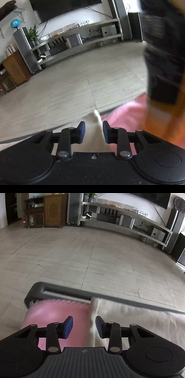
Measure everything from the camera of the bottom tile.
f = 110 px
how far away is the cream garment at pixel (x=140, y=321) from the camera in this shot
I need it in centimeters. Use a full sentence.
In camera coordinates, the cream garment at pixel (x=140, y=321) has a depth of 17.5 cm.

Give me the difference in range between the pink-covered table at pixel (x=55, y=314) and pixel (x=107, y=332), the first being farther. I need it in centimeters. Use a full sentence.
The depth gap between pixel (x=107, y=332) and the farther pink-covered table at pixel (x=55, y=314) is 7.1 cm.

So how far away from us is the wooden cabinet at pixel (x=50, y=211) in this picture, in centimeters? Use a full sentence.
Seen from the camera, the wooden cabinet at pixel (x=50, y=211) lies at a depth of 131.3 cm.

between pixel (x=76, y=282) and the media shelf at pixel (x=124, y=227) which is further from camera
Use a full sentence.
Comparing pixel (x=76, y=282) with the media shelf at pixel (x=124, y=227), the object at greater depth is the media shelf at pixel (x=124, y=227).

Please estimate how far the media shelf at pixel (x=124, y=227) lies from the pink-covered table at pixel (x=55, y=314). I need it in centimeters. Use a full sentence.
Measured in 3D, the distance from the media shelf at pixel (x=124, y=227) to the pink-covered table at pixel (x=55, y=314) is 177.2 cm.

